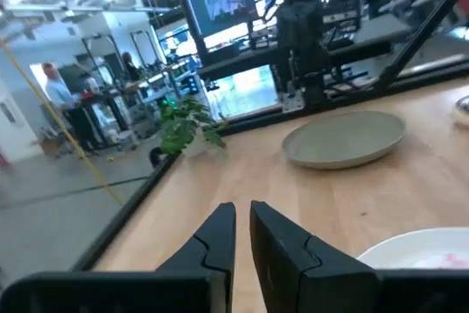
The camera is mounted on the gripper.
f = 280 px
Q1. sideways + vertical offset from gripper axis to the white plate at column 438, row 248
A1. 18.5 centimeters right, 10.0 centimeters down.

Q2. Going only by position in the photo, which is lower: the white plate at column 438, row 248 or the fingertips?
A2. The white plate at column 438, row 248.

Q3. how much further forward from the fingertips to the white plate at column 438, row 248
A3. About 10.5 centimeters.

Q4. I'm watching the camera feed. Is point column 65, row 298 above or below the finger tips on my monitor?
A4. Below.

